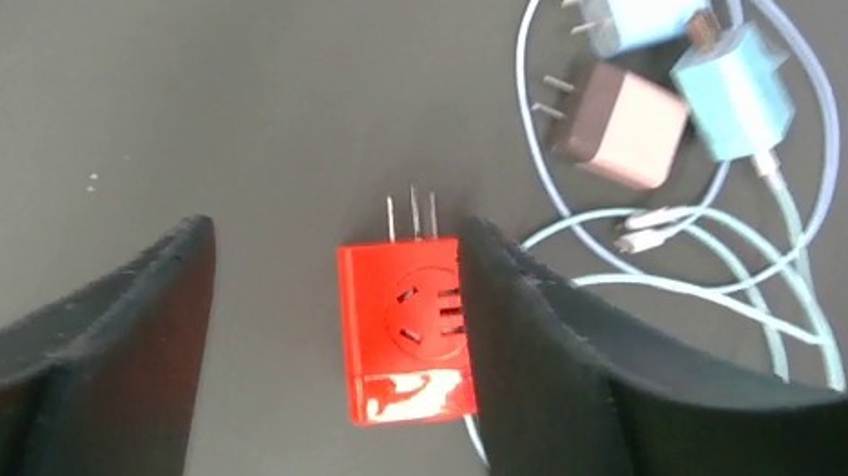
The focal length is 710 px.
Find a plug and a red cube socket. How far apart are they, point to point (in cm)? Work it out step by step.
Plug: at (725, 76), depth ≈ 27.6 cm
Red cube socket: at (408, 357), depth ≈ 23.6 cm
Difference across the image ≈ 16.0 cm
Depth difference = 27.6 − 23.6 = 4.0 cm
Straight-line distance = √(difference across the image² + depth difference²) = √(16.0² + 4.0²) = 16.5 cm
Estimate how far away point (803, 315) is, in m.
0.313
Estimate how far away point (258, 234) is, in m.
0.295
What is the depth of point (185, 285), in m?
0.119
